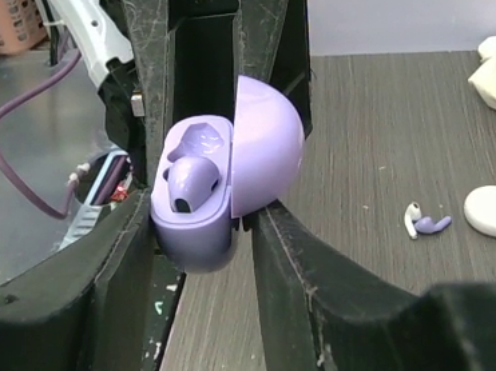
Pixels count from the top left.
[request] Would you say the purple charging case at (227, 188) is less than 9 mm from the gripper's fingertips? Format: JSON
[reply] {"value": false}
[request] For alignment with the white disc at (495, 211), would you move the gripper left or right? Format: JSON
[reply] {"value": "right"}
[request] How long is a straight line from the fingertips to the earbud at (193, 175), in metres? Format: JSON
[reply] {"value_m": 0.023}
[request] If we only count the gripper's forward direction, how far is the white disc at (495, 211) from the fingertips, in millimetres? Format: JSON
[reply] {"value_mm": 148}
